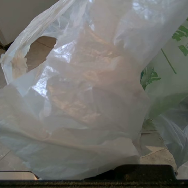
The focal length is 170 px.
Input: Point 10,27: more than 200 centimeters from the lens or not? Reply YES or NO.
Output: NO
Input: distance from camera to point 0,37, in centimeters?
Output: 133.5 centimeters
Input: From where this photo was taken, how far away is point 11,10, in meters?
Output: 1.296 meters
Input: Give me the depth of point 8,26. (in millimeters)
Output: 1336 millimeters
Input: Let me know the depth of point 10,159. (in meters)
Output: 0.784 meters
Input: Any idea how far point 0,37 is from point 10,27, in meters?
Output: 0.108 meters
